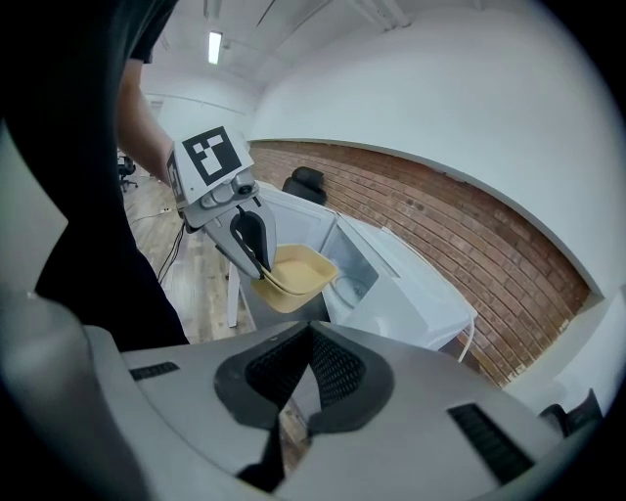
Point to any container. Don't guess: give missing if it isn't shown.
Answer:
(292, 273)
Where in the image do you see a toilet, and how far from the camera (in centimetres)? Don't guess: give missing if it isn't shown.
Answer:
missing
